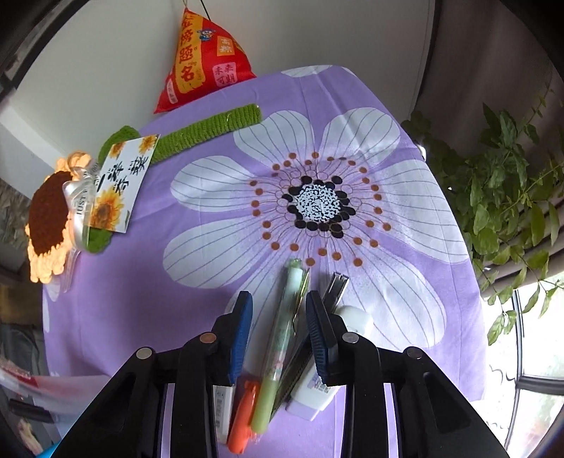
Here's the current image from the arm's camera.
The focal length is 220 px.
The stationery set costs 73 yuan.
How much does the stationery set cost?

The stationery set costs 73 yuan.

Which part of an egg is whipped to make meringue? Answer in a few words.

the egg white

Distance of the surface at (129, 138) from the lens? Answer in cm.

22.0 cm

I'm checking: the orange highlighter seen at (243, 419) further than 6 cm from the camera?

Yes

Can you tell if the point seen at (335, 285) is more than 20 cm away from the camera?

No

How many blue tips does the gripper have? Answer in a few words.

two blue tips

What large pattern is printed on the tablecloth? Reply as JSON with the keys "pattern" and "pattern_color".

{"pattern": "flower", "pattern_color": "white"}

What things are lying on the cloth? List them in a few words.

crocheted sunflower, red packet, pens, white object

